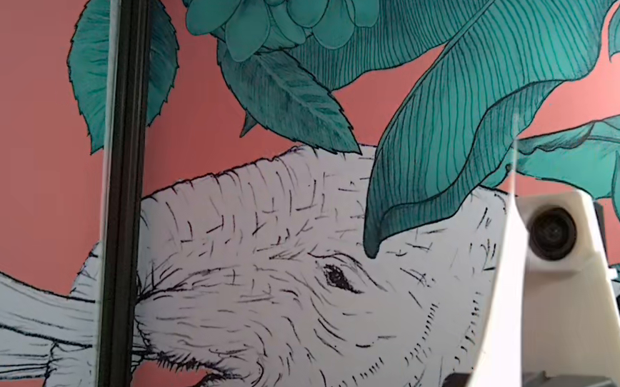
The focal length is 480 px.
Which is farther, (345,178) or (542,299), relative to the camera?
(345,178)

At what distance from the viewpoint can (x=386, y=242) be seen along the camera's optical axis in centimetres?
66.6

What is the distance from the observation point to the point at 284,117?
72.3cm

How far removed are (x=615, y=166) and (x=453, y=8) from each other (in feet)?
0.978

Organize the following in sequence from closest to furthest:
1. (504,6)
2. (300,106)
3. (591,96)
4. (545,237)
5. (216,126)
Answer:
(545,237) → (591,96) → (504,6) → (300,106) → (216,126)

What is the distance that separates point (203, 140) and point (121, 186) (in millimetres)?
129

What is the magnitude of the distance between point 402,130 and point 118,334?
488 millimetres

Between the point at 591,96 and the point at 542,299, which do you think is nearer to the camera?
the point at 542,299

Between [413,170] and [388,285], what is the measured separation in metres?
0.155

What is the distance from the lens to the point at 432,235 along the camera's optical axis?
0.643 meters

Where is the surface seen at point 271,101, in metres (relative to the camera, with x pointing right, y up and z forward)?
(-0.046, 0.125, 0.731)

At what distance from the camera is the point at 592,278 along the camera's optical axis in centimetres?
17.9

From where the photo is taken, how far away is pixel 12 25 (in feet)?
2.156

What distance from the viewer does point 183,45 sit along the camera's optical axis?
0.785 m

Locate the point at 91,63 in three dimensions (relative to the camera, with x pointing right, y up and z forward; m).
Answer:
(-0.283, 0.166, 0.758)

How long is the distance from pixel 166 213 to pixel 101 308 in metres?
0.151

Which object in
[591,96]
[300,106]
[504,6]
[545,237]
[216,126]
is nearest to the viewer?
[545,237]

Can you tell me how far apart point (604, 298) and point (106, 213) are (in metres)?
0.722

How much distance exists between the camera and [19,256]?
2.203ft

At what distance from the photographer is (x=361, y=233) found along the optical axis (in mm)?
679

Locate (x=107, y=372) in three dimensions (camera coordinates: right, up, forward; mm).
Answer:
(-271, -238, 775)

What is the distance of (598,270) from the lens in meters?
0.178
